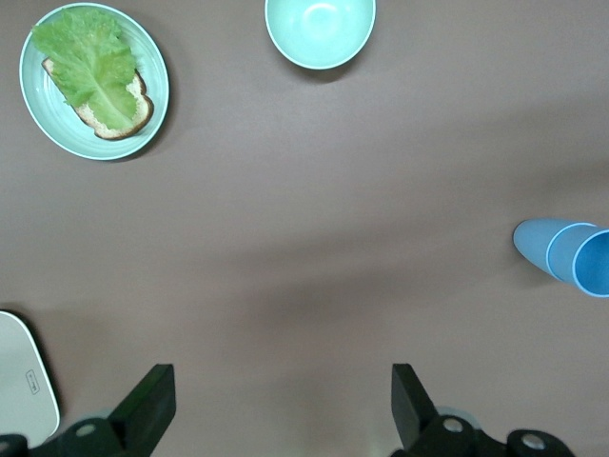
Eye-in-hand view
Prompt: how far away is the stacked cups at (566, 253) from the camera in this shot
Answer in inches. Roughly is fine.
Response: 17

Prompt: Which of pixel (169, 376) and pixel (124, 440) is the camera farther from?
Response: pixel (169, 376)

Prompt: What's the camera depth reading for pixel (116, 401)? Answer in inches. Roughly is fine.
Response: 24

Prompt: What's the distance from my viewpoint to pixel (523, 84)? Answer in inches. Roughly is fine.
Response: 20

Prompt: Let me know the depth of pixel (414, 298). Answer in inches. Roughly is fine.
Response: 22

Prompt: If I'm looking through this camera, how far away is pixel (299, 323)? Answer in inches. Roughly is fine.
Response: 23

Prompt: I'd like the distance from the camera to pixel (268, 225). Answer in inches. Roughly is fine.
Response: 22

